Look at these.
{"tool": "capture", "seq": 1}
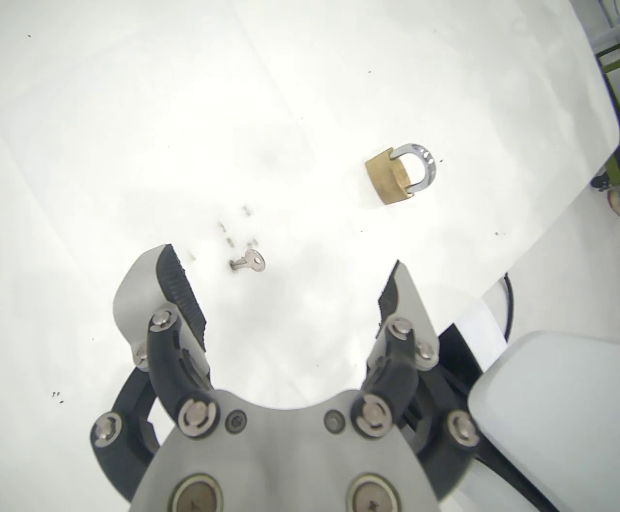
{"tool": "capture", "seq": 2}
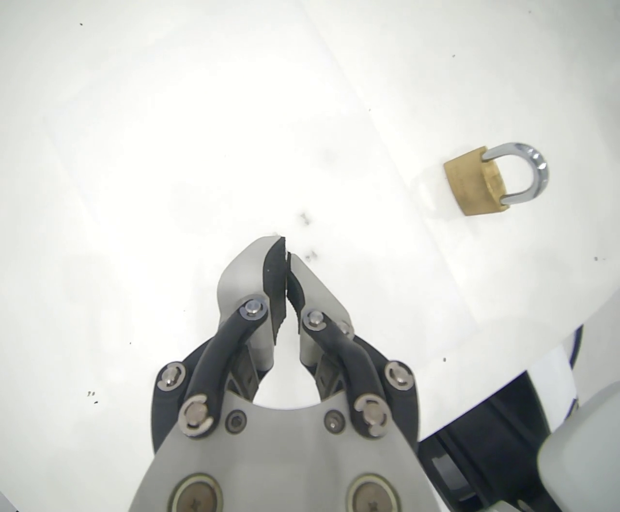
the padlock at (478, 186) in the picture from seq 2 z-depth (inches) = 6.0
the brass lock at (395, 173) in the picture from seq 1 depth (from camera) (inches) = 7.5
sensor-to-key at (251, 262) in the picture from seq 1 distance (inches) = 7.7
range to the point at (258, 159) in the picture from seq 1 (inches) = 7.6
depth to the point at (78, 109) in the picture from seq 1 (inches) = 6.3
